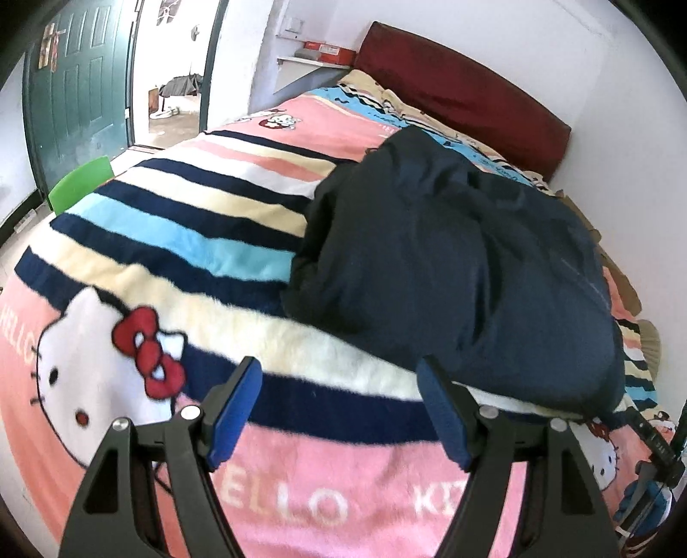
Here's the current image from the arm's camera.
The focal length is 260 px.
Q1. Find the distance between the striped blanket at (180, 232) and the camera.
a) 10 cm b) 24 cm c) 37 cm d) 16 cm
A1. b

Q2. Find the distance between the surface at (530, 286) and the camera.
a) 3 cm b) 7 cm c) 15 cm d) 31 cm
A2. c

Q3. Find the distance between the surface at (494, 382) and the camera.
a) 2 cm b) 4 cm c) 8 cm d) 16 cm
A3. d

Q4. Find the distance between the surface at (407, 289) and the camera.
a) 7 cm b) 2 cm c) 15 cm d) 3 cm
A4. c

Q5. Find the distance between the surface at (139, 226) and the camera.
a) 22 cm b) 47 cm
A5. a

Q6. Find the distance between the surface at (360, 441) and the camera.
a) 15 cm b) 3 cm c) 7 cm
A6. a

